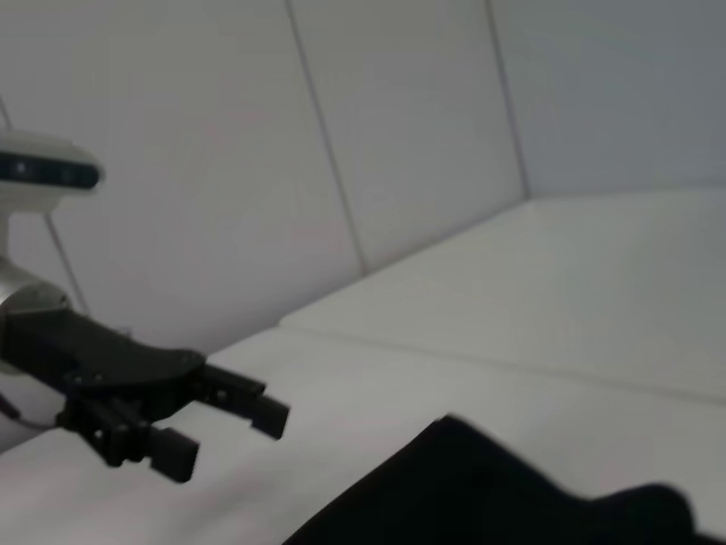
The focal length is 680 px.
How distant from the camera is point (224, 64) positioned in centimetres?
93.8

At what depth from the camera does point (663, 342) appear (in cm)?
57.2

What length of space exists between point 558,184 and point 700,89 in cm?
30.6

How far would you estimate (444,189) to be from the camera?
118.3 centimetres

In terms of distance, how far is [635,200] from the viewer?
42.61 inches

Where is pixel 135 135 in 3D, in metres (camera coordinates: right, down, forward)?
(-0.296, -0.175, 0.873)

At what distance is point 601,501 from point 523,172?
37.90 inches

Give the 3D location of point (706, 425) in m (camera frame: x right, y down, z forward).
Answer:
(0.213, 0.096, 0.441)

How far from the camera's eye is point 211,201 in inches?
36.88

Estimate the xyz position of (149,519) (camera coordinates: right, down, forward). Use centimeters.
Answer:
(-16.6, 18.4, 51.9)

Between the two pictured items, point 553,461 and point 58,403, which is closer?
point 553,461

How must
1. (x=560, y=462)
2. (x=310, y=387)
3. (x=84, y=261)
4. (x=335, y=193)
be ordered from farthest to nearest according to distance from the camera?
(x=335, y=193) → (x=84, y=261) → (x=310, y=387) → (x=560, y=462)

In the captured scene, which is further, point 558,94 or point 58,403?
point 558,94

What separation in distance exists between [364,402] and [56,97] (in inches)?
20.74

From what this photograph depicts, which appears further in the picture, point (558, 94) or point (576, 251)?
point (558, 94)

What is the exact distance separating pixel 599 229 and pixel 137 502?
27.80 inches

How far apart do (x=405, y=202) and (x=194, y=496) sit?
0.694 meters

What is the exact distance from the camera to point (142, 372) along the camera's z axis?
406 mm

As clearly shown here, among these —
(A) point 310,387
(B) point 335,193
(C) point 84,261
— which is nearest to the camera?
(A) point 310,387

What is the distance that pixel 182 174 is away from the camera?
0.911m

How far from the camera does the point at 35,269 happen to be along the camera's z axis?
0.815 meters

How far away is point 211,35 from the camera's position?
3.036ft

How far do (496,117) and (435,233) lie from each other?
0.248 meters
